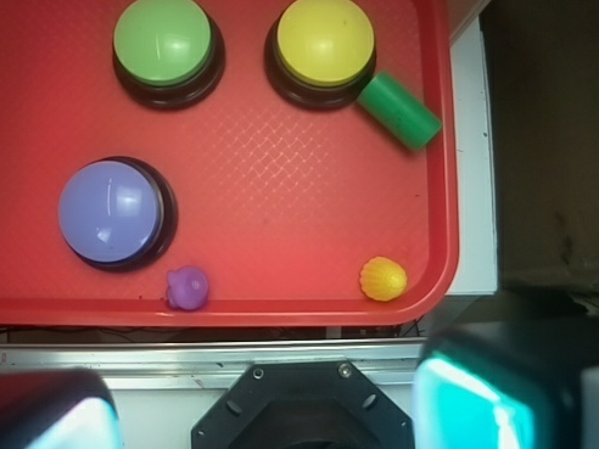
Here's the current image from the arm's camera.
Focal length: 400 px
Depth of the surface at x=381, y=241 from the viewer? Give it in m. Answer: 0.314 meters.
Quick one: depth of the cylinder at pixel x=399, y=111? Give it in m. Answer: 0.298 meters.
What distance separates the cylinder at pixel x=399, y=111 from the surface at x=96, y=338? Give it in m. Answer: 0.280 meters.
